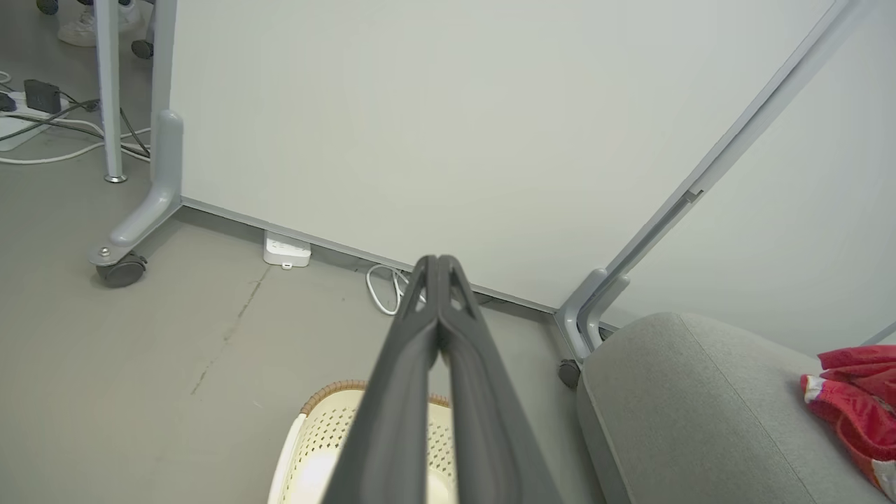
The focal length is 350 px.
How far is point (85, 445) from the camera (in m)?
0.383
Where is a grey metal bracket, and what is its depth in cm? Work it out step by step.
Position in the image: (159, 205)
Opposite edges: (119, 259), (183, 132)
Size in pixels = sqrt((183 - 119)^2 + (259 - 132)^2) = 142 px
Real size ≈ 23.9 cm
Depth = focal length * real size / size in pixels = 350 * 23.9 / 142 = 58.9 cm
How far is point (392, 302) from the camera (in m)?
0.795
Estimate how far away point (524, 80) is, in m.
0.583
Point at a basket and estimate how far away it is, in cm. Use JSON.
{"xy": [309, 453], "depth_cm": 46.0}
